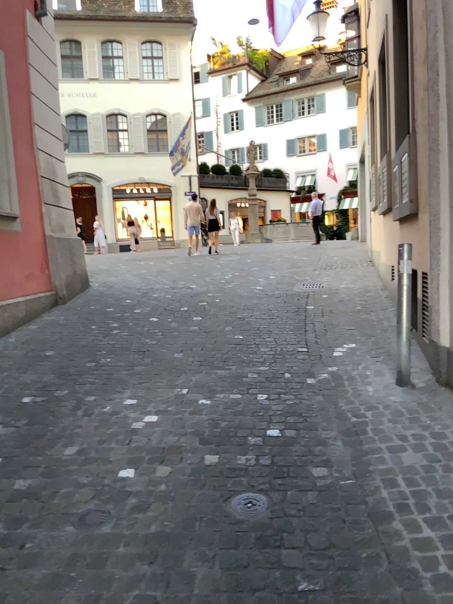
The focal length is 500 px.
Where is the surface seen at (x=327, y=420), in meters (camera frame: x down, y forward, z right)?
(0.82, 3.28, 0.67)

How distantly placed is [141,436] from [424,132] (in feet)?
10.4

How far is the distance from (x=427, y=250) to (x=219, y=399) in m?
2.07

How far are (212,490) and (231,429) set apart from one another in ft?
2.24

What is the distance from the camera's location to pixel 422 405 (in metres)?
3.36

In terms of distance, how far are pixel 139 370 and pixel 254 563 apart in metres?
2.56

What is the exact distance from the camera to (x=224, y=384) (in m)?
3.99

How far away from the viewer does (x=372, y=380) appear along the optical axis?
3.89 metres

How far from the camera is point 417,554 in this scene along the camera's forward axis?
2.04m

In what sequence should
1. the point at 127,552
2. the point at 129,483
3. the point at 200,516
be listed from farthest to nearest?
the point at 129,483
the point at 200,516
the point at 127,552

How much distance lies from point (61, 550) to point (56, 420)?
4.57 feet

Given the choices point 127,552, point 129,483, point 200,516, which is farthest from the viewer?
point 129,483

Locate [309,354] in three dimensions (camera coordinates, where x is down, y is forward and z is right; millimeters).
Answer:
(541, 4633, 773)

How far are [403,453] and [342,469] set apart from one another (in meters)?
0.39

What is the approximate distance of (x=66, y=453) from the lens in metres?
3.00

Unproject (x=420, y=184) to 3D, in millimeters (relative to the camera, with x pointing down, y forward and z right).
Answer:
(-953, 4289, 1665)

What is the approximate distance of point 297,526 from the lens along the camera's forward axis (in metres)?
2.24

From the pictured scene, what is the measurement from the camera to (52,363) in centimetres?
471

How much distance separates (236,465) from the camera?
2793 millimetres

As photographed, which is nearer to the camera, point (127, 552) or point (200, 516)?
point (127, 552)

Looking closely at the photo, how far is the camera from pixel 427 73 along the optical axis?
12.3 feet

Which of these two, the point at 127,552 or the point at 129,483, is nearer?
the point at 127,552
